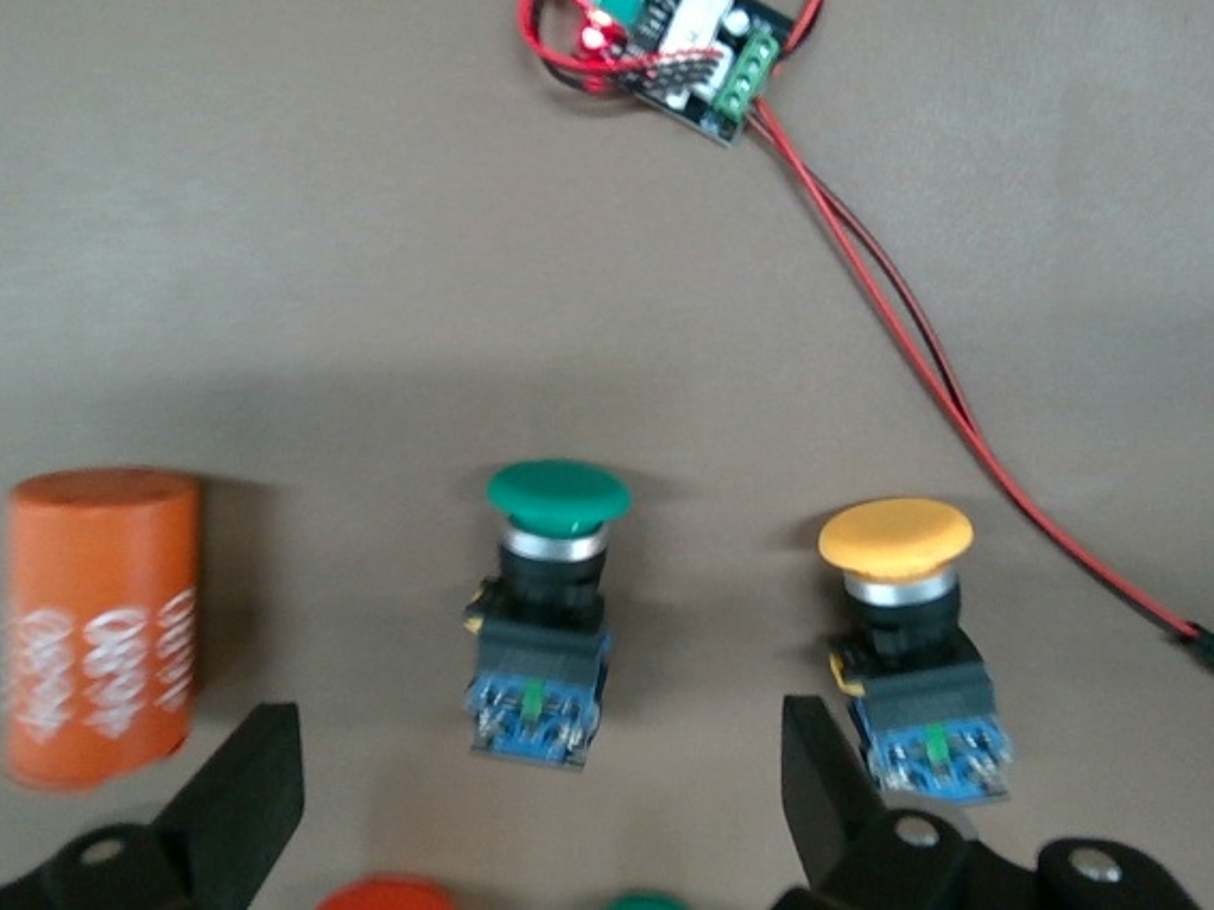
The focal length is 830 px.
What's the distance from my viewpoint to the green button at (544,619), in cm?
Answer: 22 centimeters.
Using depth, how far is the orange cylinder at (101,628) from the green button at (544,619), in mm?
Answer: 119 millimeters.
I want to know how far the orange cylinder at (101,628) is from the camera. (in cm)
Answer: 22 centimeters.
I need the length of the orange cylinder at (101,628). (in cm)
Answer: 9 centimeters.
